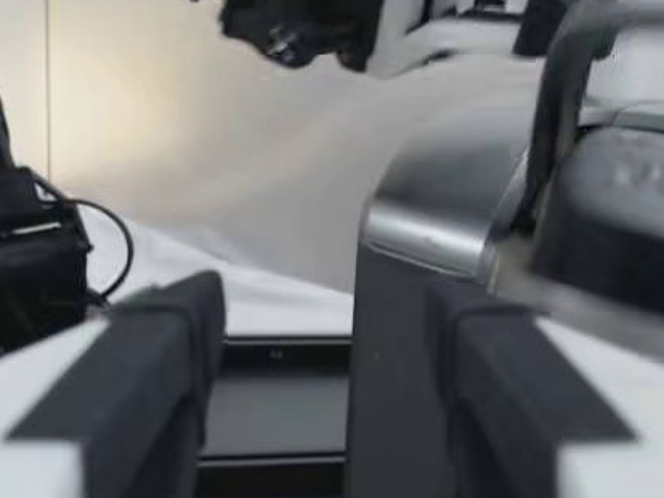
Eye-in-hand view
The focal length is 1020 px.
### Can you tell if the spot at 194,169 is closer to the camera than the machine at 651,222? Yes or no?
No

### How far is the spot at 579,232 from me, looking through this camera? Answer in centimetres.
Approximately 29.3 centimetres

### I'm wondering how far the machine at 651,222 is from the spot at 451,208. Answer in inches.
Approximately 4.9 inches

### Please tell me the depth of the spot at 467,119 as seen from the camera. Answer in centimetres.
Approximately 44.7 centimetres

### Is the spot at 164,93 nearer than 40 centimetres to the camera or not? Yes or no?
No

